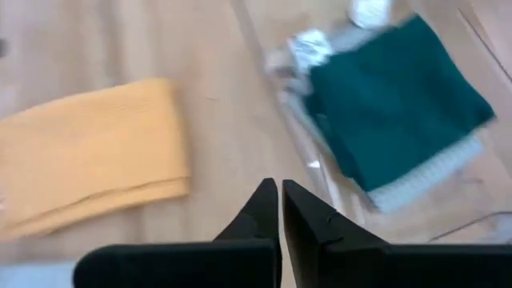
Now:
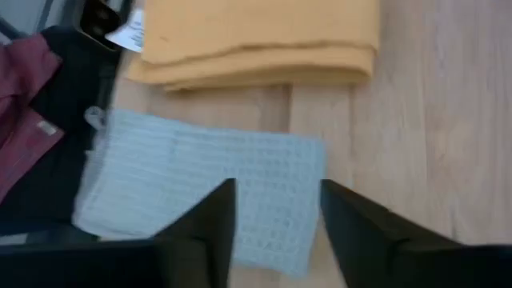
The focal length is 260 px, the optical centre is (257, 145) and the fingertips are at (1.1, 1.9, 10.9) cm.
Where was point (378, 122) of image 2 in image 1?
[203, 221]
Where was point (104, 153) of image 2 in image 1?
out of view
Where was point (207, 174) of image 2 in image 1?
out of view
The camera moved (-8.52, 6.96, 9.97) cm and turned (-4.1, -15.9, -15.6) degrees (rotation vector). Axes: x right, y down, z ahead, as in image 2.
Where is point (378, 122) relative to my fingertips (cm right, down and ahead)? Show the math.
Match in image 1: (203, 221)
Lens distortion: small
Without the rotation = (203, 221) rotated by (4.1, 15.9, 15.6) degrees = (260, 193)
Shift in x = 260 − 378 = -118 px
Pixels from centre = 260 − 257 = 3 px
Depth = (focal length × move right − pixels from centre × move ahead) ÷ shift = (260 × (-8.52) − 3 × 9.97) ÷ (-118) = (-2215.2 − 29.91) ÷ (-118) = -2245.11 ÷ (-118) = 19.0 cm
Right of the camera = (x − centre x) × depth ÷ focal length = (378 − 257) × 19.0 ÷ 260 = 8.8 cm
Down from the camera = (y − centre y) × depth ÷ focal length = (122 − 145) × 19.0 ÷ 260 = -1.7 cm
Offset = (right, down, depth) − fingertips = (8.8, -1.7, 19.0) − (1.1, 1.9, 10.9) = (7.7, -3.6, 8.1) cm
Would closing now pinch that exact spot? no
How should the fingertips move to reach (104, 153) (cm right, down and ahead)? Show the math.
Match in image 1: out of view, so can't triangulate
Estimated depth ≈ 23.0 cm
Right of the camera ≈ -13.7 cm
Down from the camera ≈ 0.7 cm
Offset = (right, down, depth) − fingertips = (-13.7, 0.7, 23.0) − (1.1, 1.9, 10.9) = (-14.8, -1.2, 12.1) cm
Would closing now pinch that exact spot? no
